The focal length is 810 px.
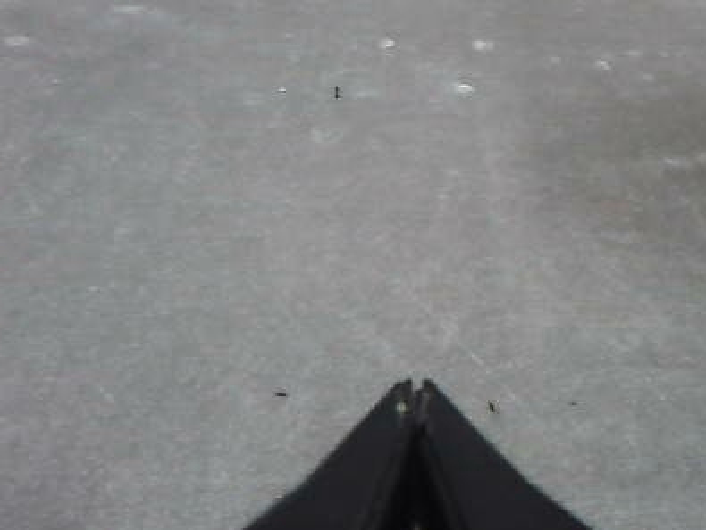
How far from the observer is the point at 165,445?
10.21 inches

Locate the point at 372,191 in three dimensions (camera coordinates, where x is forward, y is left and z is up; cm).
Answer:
(37.7, -0.9, 3.4)

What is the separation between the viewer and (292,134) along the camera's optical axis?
16.54 inches

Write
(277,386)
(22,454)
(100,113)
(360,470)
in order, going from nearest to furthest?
(360,470), (22,454), (277,386), (100,113)

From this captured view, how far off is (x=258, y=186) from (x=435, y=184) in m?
0.083

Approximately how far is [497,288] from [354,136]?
138 mm

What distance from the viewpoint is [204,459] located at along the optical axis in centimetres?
25.5

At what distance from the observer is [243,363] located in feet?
0.942

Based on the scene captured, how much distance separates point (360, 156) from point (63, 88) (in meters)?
0.179

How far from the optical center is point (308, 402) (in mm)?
272

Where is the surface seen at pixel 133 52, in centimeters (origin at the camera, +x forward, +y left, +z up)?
(50.4, 13.3, 13.0)

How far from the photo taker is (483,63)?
1.638ft

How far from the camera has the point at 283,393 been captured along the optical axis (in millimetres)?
275

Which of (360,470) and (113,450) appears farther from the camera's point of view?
(113,450)

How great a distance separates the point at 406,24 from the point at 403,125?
0.500ft

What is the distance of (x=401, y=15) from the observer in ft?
1.860

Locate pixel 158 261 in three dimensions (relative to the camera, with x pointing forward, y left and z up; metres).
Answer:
(0.334, 0.078, 0.002)

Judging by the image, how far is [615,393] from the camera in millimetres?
273

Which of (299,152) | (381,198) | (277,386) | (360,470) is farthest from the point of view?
(299,152)

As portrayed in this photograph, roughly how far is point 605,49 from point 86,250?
13.89 inches

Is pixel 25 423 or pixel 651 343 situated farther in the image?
pixel 651 343

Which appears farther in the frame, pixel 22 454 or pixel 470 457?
pixel 22 454
